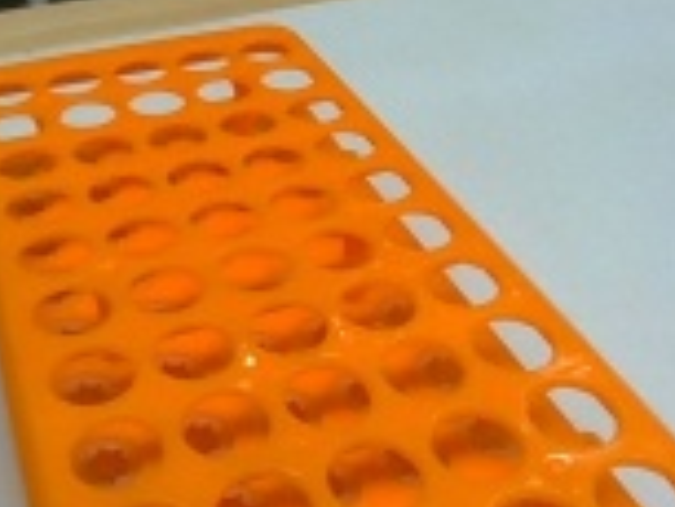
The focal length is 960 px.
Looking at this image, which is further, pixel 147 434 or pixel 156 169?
pixel 156 169

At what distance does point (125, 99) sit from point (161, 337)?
0.369ft

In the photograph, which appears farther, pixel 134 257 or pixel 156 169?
pixel 156 169

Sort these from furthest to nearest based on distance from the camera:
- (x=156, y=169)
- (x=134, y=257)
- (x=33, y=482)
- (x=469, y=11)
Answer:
(x=469, y=11)
(x=156, y=169)
(x=134, y=257)
(x=33, y=482)

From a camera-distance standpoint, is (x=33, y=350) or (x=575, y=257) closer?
(x=33, y=350)

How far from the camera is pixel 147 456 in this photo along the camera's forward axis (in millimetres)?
196

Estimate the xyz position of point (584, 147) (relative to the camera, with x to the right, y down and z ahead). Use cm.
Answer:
(9.5, -4.2, 38.1)

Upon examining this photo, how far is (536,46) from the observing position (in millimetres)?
450

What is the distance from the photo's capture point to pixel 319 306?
0.752 feet

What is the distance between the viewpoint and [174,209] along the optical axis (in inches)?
10.13

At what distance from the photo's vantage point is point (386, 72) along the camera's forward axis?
0.424 meters

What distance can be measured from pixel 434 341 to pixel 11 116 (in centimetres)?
15.8

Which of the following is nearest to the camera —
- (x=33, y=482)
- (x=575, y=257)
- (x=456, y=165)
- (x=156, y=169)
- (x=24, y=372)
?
(x=33, y=482)

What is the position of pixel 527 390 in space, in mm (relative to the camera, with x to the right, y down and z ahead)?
(40, 29, 211)

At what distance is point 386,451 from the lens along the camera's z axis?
7.83 inches

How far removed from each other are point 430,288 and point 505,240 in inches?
3.88

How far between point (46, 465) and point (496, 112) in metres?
0.266

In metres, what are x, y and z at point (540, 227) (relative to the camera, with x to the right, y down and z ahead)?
(0.069, -0.010, 0.338)

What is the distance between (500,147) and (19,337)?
221mm

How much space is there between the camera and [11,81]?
0.310 metres

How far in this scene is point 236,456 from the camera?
0.194 m

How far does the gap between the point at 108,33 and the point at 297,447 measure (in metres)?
0.345

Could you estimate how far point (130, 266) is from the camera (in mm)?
237
